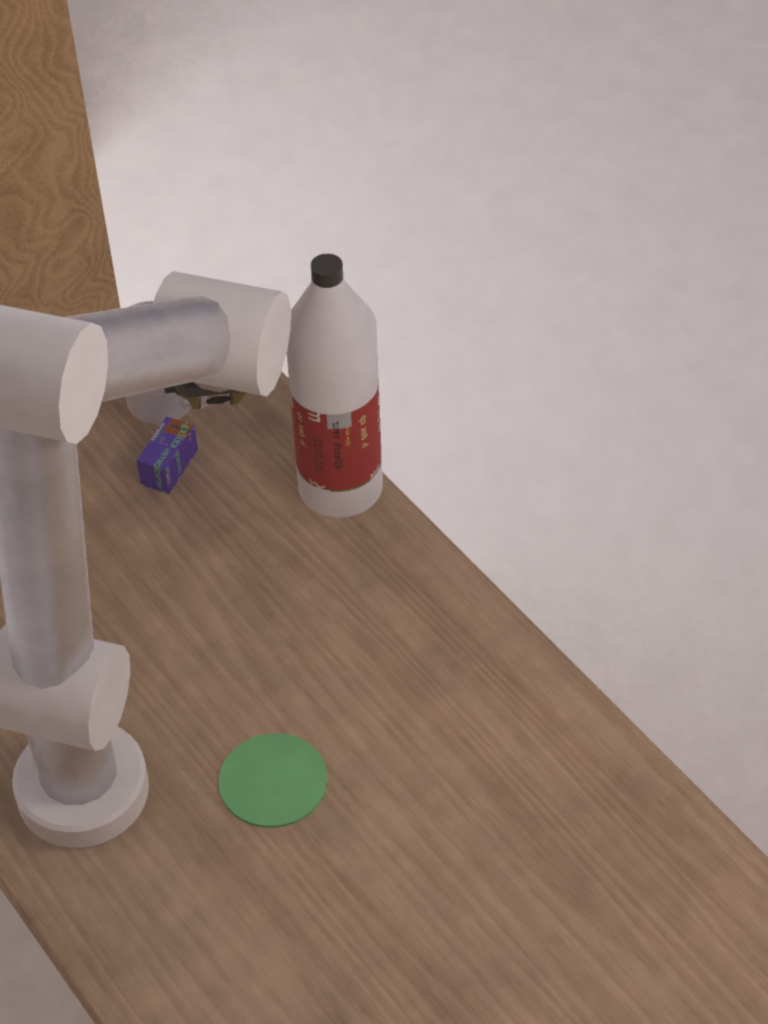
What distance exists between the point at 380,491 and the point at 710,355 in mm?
1147

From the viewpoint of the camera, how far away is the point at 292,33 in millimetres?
3607

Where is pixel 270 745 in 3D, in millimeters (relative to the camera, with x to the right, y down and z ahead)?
(-106, 218, 1850)

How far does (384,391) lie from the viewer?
3.02 metres

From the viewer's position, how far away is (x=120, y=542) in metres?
2.02

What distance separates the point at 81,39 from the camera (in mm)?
3611

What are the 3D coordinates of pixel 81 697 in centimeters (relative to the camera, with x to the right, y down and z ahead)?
(-25.1, 15.4, 164.2)

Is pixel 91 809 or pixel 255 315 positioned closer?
pixel 255 315

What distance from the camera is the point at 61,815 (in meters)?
1.77

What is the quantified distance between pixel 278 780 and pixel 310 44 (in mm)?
2072

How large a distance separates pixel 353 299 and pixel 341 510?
26.3 centimetres

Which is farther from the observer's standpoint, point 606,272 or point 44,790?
point 606,272

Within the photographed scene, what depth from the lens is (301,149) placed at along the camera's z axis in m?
3.40

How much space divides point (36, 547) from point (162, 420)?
583 millimetres

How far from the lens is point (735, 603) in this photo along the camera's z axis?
274.4 cm

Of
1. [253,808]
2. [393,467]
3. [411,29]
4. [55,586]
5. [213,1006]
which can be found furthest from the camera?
[411,29]

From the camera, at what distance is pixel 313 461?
1977 mm

